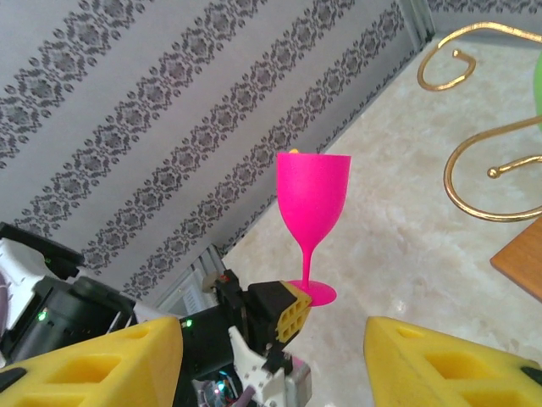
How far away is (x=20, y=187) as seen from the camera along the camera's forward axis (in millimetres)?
600

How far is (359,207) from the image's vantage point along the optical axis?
0.629 metres

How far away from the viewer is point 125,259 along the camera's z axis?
0.766 meters

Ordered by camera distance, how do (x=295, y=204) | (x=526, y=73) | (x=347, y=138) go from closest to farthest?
(x=295, y=204), (x=526, y=73), (x=347, y=138)

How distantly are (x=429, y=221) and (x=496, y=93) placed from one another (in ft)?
0.877

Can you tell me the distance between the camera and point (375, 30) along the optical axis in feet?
2.477

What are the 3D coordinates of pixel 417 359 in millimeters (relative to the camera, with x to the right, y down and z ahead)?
(29, 31, 67)

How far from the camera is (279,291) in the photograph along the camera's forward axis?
35.3 centimetres

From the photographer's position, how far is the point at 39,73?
0.532m

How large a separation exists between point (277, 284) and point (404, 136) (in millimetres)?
446

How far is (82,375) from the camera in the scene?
71mm

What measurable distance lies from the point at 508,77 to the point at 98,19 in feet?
2.301

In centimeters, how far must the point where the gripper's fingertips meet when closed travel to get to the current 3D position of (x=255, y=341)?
24.1

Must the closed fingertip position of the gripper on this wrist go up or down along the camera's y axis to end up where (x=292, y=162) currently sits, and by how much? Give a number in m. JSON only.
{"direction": "up", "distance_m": 0.083}

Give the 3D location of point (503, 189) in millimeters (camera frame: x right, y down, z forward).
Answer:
(344, -26, 489)

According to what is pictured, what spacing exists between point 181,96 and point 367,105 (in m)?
0.467

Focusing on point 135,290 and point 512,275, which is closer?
point 512,275

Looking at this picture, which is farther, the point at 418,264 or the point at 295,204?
the point at 418,264

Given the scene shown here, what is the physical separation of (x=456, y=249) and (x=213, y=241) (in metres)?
0.554

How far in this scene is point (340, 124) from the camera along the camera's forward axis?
84.0 cm

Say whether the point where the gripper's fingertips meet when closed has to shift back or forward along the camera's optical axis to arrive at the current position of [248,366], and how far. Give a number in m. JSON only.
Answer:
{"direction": "forward", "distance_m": 0.188}

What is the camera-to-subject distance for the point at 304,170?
35.0 cm

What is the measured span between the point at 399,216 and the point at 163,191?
48.2 cm

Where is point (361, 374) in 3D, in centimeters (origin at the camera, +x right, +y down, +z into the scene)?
(12.9, 23.9, 47.4)

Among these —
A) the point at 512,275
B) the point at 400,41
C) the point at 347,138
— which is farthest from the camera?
the point at 400,41

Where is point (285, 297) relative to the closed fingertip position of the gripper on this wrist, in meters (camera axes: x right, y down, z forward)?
(0.014, 0.058, 0.251)

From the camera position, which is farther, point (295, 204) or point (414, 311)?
point (414, 311)
